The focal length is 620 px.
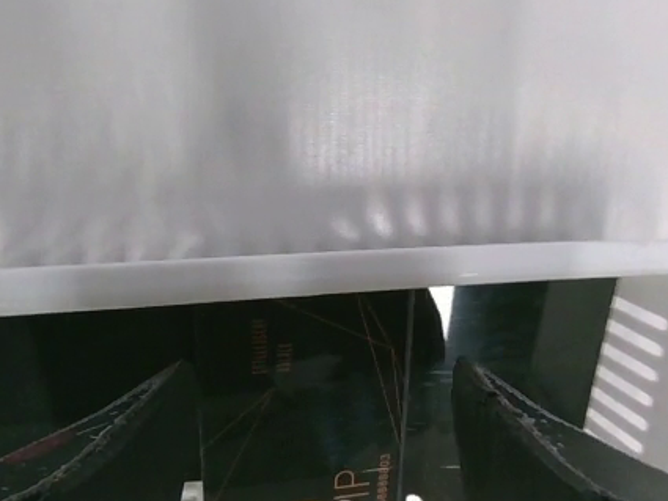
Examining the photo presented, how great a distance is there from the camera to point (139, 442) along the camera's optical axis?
0.102 meters

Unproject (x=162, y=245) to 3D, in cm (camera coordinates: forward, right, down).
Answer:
(14.7, -4.1, -0.1)

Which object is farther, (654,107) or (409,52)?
(654,107)

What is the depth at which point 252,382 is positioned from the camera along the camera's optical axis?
15.7 cm

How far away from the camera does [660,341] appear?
16.0 cm

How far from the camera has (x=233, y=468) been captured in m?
0.162

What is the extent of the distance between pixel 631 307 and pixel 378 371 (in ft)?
0.240

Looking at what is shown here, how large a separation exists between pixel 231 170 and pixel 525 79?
78 mm

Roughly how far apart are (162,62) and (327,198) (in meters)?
0.049

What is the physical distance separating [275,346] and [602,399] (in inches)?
3.93

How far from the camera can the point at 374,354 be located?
0.162 metres

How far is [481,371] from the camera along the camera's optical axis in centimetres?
13.3

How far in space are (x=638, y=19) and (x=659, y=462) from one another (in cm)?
11.8

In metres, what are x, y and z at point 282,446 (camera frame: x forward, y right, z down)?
(0.163, -0.014, 0.053)

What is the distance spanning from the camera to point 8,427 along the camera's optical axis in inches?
5.69

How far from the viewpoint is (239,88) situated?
0.143m

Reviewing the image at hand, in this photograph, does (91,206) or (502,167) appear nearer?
(91,206)

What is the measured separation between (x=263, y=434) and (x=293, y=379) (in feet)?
0.058

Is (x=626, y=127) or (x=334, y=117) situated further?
(x=626, y=127)

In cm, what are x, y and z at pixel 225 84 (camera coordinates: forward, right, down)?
(14.1, -2.4, -3.7)

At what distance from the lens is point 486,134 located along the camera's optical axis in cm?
16.0
